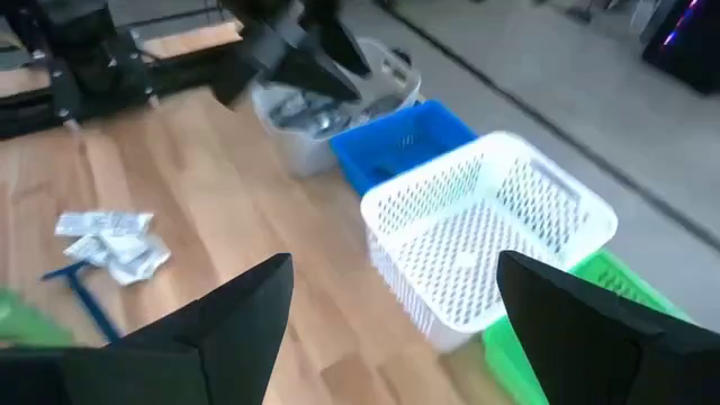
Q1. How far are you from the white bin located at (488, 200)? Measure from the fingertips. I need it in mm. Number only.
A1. 352

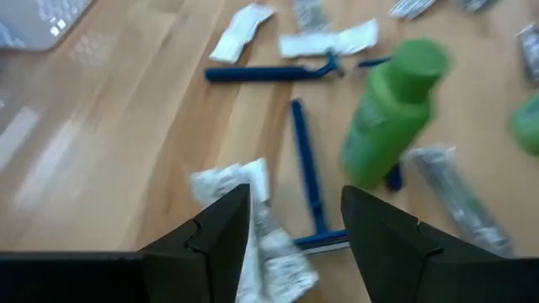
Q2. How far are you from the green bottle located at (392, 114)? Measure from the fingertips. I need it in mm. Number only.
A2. 58

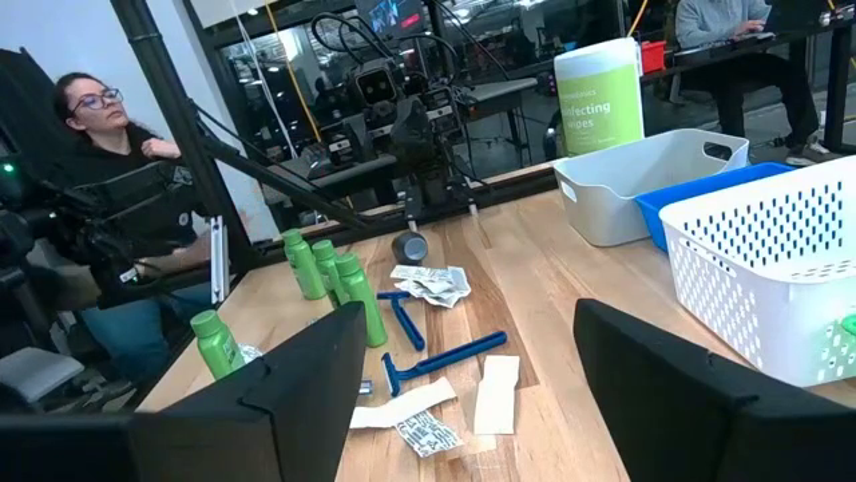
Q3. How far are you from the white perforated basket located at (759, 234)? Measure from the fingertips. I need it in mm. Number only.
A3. 380

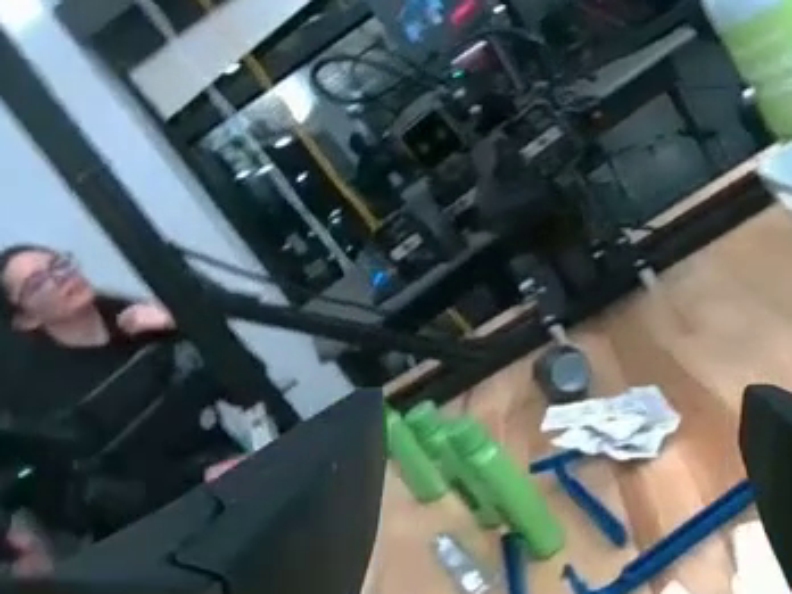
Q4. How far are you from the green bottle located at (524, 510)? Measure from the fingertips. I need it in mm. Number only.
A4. 349

